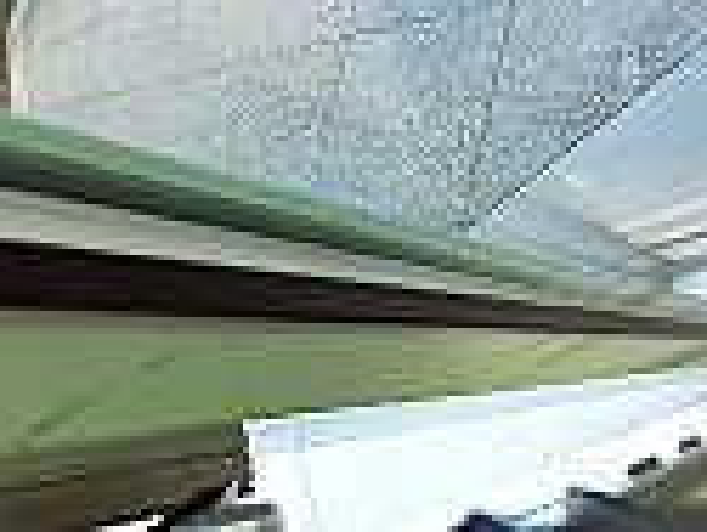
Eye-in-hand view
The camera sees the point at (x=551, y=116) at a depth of 41.9 inches.
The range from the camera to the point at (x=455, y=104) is 47.0 inches.
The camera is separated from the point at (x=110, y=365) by 6.3 inches.
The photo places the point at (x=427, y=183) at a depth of 49.1 inches.
